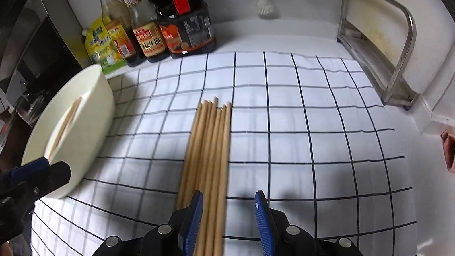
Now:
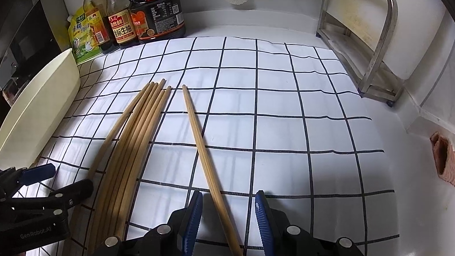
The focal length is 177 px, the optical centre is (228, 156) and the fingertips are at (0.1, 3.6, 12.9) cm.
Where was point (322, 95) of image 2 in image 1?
[356, 110]
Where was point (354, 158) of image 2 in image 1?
[383, 164]
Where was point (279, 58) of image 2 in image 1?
[315, 74]
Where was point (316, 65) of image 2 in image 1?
[346, 79]
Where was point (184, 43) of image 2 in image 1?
[225, 58]
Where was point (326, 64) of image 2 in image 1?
[354, 77]
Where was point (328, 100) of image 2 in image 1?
[361, 115]
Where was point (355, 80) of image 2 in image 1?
[378, 91]
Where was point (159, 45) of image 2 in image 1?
[198, 60]
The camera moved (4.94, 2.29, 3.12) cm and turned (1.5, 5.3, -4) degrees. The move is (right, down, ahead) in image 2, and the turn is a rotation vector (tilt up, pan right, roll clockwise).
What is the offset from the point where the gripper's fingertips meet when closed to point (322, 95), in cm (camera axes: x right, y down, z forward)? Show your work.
Same point in image 1: (356, 110)
Lens distortion: large, but it has little effect on this depth
Corrected for the turn = (356, 110) rotated by (-1.5, -5.3, 4) degrees = (334, 125)
Parallax in y = 125 - 95 = 30 px
Pixels from centre = 125 - 156 = -31 px
Depth = (focal length * move down - pixels from centre * move ahead) / parallax = (177 * 2.29 - (-31) * 3.12) / 30 = (405.33 - (-96.72)) / 30 = 502.05 / 30 = 16.7 cm
Right of the camera: about 10.3 cm
Down from the camera: about -6.7 cm
Offset = (right, down, depth) - fingertips = (10.3, -6.7, 16.7) - (0.1, 3.6, 12.9) = (10.2, -10.3, 3.8) cm
If I closed now, would that point be between the fingertips? no
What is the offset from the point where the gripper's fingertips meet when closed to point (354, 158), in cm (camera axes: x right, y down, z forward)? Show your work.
Same point in image 1: (383, 164)
Lens distortion: too large to triangulate
Depth: about 12.4 cm
Right of the camera: about 10.8 cm
Down from the camera: about 0.2 cm
Offset = (right, down, depth) - fingertips = (10.8, 0.2, 12.4) - (0.1, 3.6, 12.9) = (10.7, -3.4, -0.5) cm
If I closed now, would that point be between the fingertips? no
